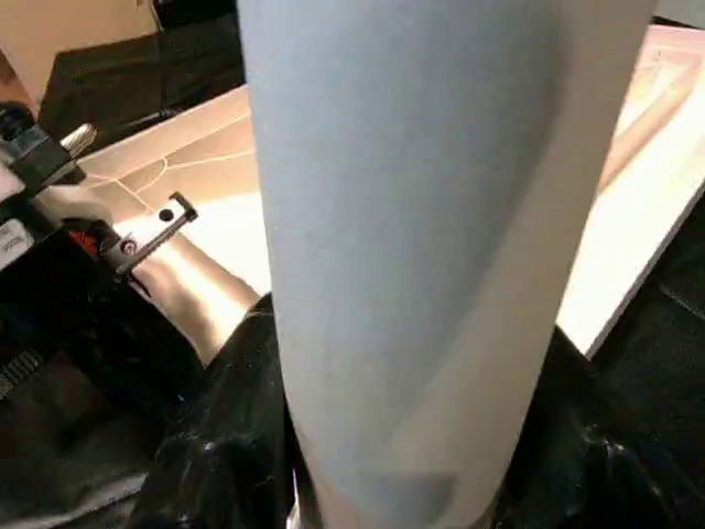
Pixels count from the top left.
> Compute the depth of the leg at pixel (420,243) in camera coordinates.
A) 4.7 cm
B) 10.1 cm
A)
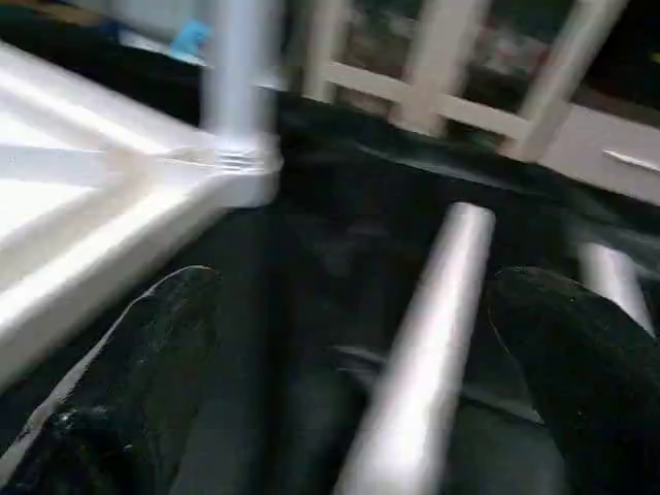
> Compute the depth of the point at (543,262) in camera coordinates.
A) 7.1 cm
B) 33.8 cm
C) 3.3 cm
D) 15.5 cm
B)
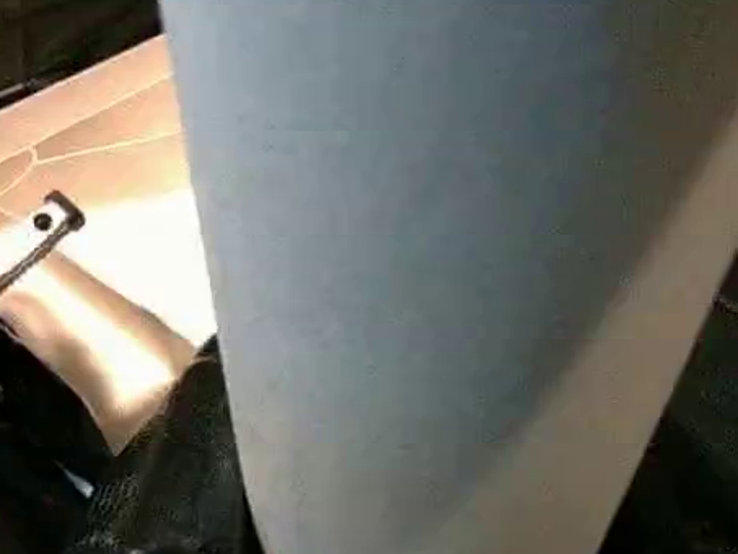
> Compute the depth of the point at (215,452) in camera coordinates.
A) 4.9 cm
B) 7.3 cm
B)
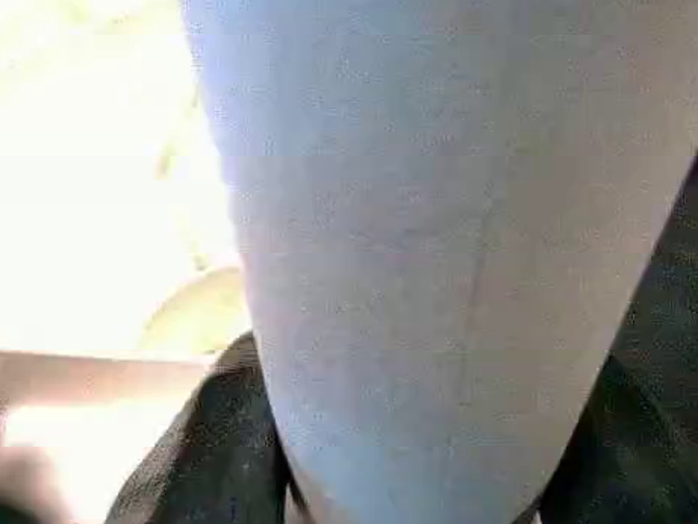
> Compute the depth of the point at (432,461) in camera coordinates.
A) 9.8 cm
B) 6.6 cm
B)
